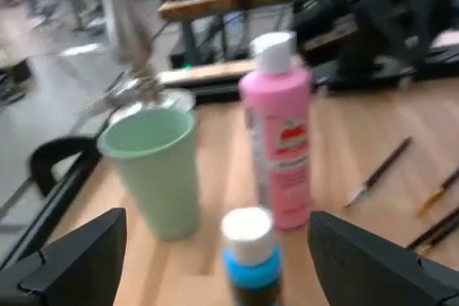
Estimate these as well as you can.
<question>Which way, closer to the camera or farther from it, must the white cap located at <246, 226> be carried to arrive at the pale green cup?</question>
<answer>farther</answer>
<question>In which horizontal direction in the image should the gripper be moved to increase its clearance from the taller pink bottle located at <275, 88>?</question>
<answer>left</answer>
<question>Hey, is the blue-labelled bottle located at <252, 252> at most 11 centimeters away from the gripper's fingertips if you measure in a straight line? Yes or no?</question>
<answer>yes</answer>
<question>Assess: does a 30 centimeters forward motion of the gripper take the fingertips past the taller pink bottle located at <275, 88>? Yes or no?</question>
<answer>yes</answer>
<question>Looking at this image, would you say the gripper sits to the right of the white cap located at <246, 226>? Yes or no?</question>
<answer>no</answer>
